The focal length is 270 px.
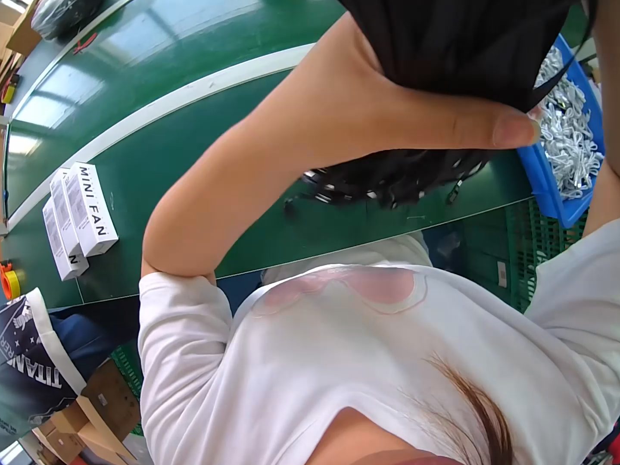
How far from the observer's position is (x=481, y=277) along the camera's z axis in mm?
909

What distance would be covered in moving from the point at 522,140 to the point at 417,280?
0.167 meters

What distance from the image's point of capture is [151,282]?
9.20 inches

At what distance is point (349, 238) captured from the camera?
1.265 ft

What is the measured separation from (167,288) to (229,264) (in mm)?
183

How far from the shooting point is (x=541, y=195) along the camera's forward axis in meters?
0.322

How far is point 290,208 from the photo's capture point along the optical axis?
379 millimetres

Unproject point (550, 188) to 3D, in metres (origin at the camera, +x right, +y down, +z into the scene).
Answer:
(0.373, -0.067, 0.282)

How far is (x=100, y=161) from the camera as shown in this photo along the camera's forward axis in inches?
15.78

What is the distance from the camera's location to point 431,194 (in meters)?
0.365

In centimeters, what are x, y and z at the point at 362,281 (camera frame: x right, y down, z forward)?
(4.5, 4.3, 22.6)

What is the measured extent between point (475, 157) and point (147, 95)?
23.22 inches

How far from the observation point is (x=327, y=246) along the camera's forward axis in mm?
389

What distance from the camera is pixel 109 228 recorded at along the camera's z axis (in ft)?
1.305

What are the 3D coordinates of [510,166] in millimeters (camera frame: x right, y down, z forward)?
(348, -114, 354)
